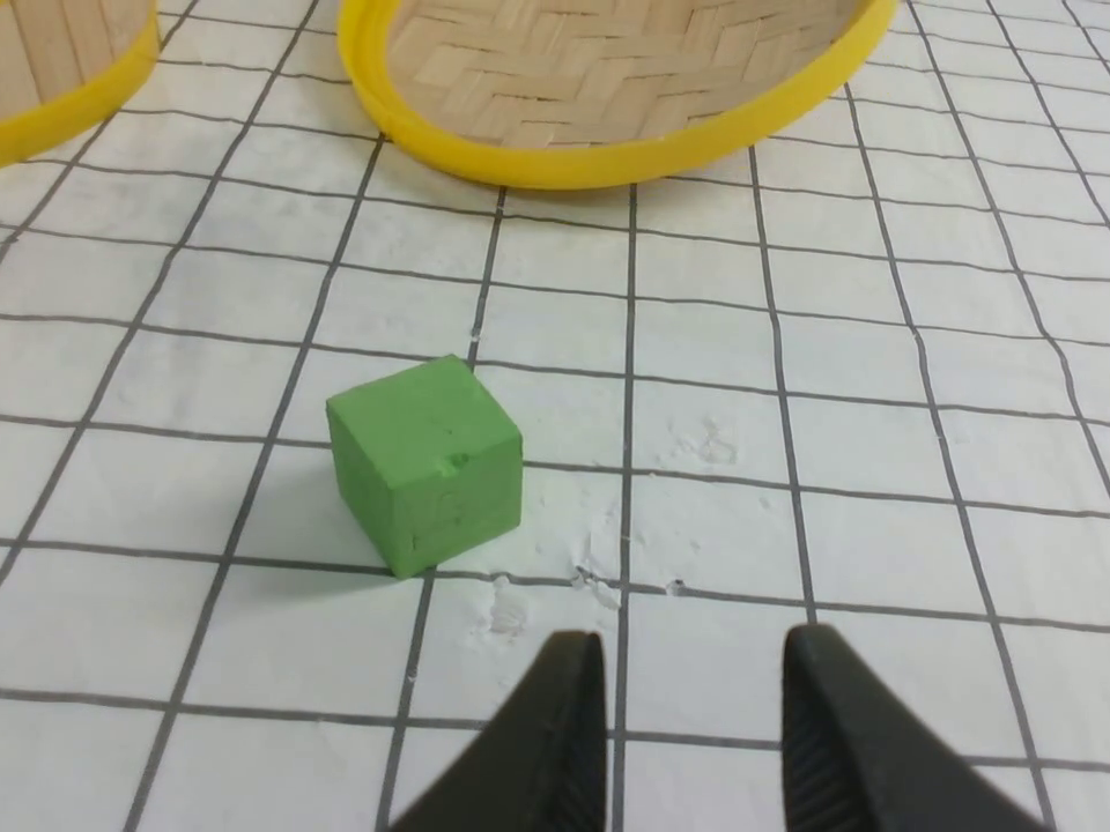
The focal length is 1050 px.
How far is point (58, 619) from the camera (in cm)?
23.6
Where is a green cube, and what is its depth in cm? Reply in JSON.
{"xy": [427, 462], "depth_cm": 23.6}
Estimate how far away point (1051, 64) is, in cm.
52.6
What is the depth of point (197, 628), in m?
0.24
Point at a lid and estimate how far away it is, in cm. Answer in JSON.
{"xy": [605, 80], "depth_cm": 41.5}
